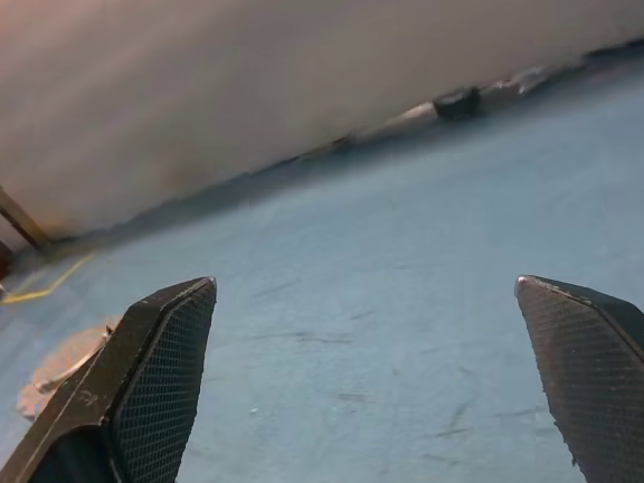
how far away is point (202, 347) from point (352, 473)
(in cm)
around 14 cm
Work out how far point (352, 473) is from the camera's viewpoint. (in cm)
around 20 cm
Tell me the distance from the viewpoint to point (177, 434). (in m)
around 0.08 m
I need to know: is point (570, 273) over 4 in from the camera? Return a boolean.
true
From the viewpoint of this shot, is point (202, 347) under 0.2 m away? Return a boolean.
true
